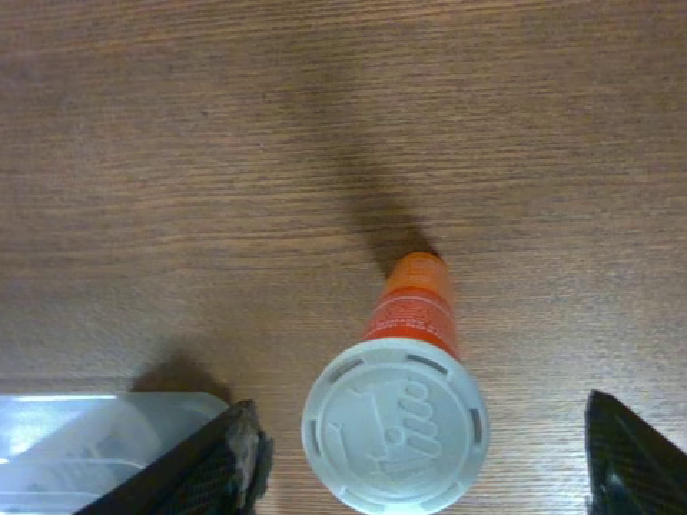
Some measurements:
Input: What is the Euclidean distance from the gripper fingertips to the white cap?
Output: 13 mm
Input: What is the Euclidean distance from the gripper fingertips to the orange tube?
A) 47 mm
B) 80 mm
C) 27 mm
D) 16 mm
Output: C
